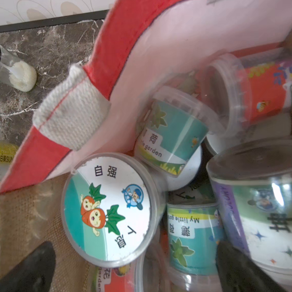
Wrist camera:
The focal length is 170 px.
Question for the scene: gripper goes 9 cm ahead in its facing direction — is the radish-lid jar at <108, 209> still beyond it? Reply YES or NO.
NO
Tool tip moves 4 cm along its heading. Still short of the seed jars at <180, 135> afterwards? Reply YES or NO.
YES
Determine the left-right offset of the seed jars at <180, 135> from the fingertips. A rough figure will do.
Lining my fingers up with the seed jars at <180, 135> takes a sideways move of 4 cm to the right.
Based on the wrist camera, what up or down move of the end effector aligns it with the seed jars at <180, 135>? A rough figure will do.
According to the wrist camera, the seed jars at <180, 135> sits relative to the claw's center line at 3 cm up.
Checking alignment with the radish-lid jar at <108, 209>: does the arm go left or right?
The side of the gripper that the radish-lid jar at <108, 209> is on is the left.
